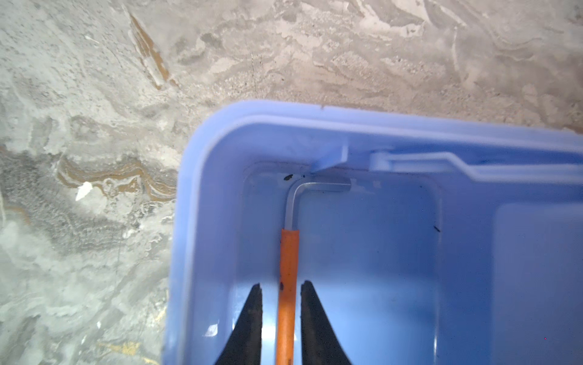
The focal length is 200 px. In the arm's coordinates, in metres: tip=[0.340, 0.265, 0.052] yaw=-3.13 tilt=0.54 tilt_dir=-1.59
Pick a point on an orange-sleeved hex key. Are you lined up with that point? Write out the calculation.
Orange-sleeved hex key: at (329, 184)
Spot straight below the gripper: (274, 268)
Error right in the image ~ 0.037 m
Error up in the image ~ 0.051 m
Image right, in the arm's axes = (cos(yaw), sin(yaw)) = (cos(-3.13), sin(-3.13)) = (-1.000, -0.012)
Image up, in the arm's axes = (-sin(yaw), cos(yaw)) = (0.012, -1.000)
Move = error right * image right + error up * image up = 0.037 * (-1.000, -0.012) + 0.051 * (0.012, -1.000) = (-0.036, -0.051) m
Target = tip + move = (0.340, 0.265) + (-0.036, -0.051) = (0.304, 0.214) m
Length of the move = sqrt((-0.036)**2 + (-0.051)**2) = 0.062 m
Lined up (within 0.02 m)? 0.062 >= 0.02, so no
